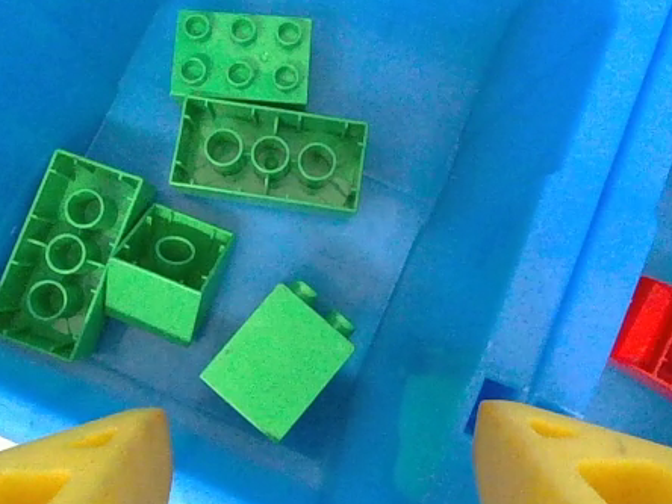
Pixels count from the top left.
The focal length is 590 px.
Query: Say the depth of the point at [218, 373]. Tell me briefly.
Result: Somewhere near 182 mm.
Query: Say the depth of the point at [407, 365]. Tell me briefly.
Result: Somewhere near 158 mm.
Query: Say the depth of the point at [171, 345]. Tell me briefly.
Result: Somewhere near 212 mm.
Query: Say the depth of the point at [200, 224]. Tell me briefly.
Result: Somewhere near 202 mm.
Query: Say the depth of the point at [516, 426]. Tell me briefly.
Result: Somewhere near 83 mm.
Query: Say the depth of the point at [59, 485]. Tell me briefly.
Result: Somewhere near 71 mm.
